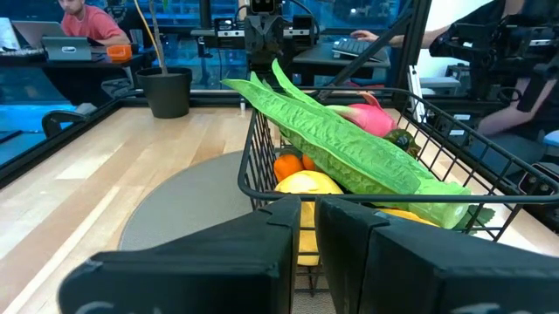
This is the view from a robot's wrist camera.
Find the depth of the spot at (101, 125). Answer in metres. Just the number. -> 0.667
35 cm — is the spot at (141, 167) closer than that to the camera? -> No
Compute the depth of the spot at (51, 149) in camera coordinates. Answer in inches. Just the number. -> 20.7
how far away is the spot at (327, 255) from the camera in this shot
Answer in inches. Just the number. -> 3.5
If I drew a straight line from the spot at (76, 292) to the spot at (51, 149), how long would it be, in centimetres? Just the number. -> 63.6
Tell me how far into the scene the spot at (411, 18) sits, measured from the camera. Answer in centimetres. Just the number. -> 71.8
